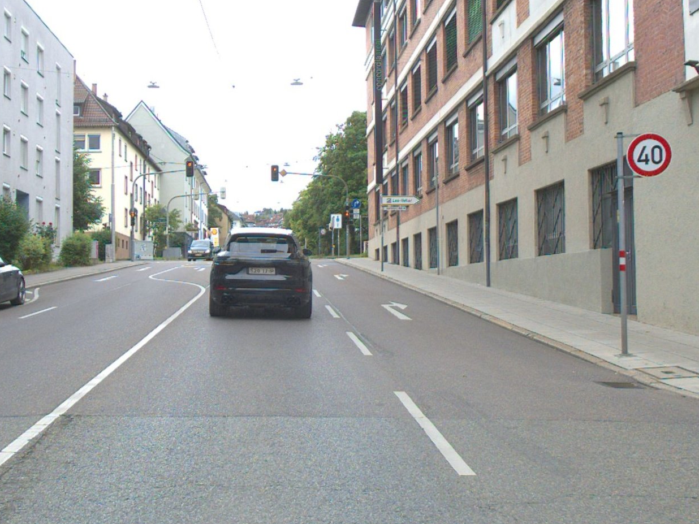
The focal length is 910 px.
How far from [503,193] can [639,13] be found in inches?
395

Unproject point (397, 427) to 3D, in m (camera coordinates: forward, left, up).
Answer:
(7.60, -0.39, -1.29)

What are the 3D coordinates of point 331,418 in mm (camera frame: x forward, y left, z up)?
(7988, 162, -1298)

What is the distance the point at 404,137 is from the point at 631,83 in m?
28.9

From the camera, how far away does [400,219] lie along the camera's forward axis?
47163 millimetres

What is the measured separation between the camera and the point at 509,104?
26685mm

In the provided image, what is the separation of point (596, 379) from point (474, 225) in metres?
19.9

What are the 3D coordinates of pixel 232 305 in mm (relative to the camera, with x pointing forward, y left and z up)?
(16775, 2168, -763)

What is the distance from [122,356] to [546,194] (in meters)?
14.1

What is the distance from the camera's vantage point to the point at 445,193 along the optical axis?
35.2 metres

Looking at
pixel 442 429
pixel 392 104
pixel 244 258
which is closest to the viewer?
pixel 442 429

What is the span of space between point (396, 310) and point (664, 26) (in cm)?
821

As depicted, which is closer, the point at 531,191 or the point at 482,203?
the point at 531,191

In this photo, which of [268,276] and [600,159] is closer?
[268,276]

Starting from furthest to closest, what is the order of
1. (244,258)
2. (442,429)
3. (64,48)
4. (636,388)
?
(64,48)
(244,258)
(636,388)
(442,429)

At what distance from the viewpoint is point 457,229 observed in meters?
33.4

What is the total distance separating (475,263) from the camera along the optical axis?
100ft

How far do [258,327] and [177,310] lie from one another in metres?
3.86

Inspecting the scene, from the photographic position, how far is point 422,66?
3990cm

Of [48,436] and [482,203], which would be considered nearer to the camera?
[48,436]

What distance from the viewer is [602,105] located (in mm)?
18294

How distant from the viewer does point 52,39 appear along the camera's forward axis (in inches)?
2066

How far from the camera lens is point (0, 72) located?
4251 cm
